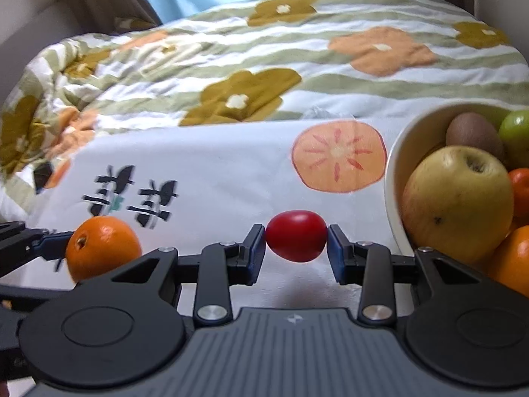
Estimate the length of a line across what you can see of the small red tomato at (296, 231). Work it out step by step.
Real size ≈ 2.6 cm
Edges: (296, 210), (296, 262)
Size in pixels = 262 − 210 = 52 px
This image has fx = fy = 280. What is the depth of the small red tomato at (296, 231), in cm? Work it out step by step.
Distance from the camera = focal length × real size / size in pixels = 280 × 2.6 / 52 = 14.0 cm
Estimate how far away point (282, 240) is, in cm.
13.1
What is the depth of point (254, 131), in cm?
27.5
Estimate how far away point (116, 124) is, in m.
0.689
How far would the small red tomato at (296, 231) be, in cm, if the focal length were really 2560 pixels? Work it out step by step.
Distance from the camera = focal length × real size / size in pixels = 2560 × 2.6 / 52 = 128.0 cm
